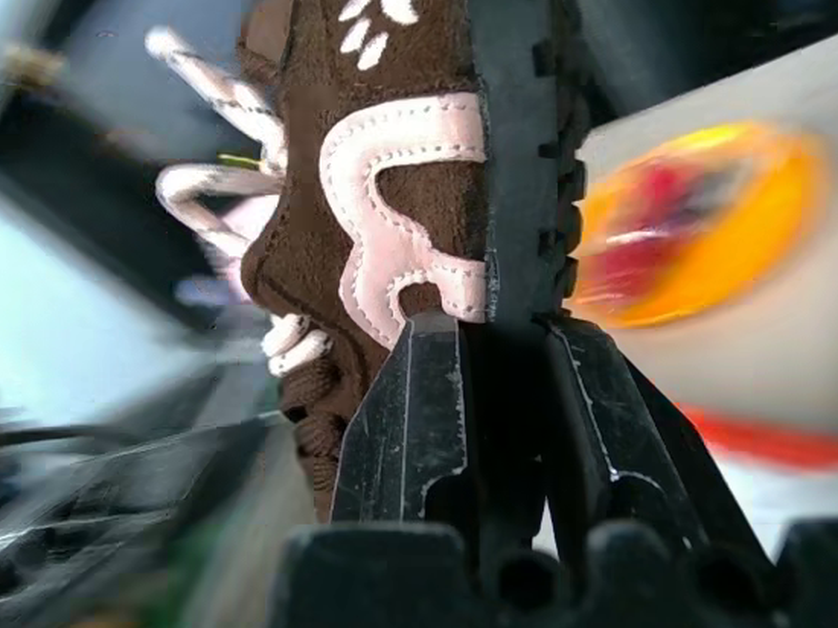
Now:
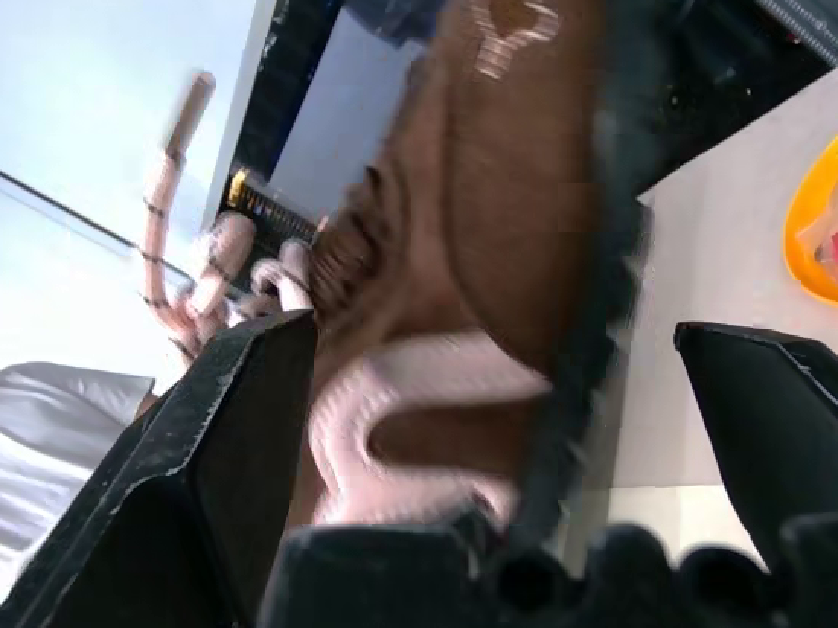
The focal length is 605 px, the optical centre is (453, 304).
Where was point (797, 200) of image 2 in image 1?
hidden
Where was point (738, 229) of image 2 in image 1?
hidden
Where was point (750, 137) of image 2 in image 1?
hidden
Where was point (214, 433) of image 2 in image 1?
on the gripper
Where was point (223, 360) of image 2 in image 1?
on the gripper
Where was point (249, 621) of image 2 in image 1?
on the gripper
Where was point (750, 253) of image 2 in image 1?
hidden
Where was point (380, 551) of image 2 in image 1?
on the gripper
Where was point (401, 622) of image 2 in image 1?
on the gripper
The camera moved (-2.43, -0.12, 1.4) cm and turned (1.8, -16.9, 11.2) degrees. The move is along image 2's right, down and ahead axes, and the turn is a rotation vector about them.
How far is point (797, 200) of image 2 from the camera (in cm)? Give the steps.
Same point in image 1: hidden, so can't triangulate
Estimated depth ≈ 47.9 cm
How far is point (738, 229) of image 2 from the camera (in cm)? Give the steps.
Same point in image 1: hidden, so can't triangulate
Estimated depth ≈ 56.2 cm
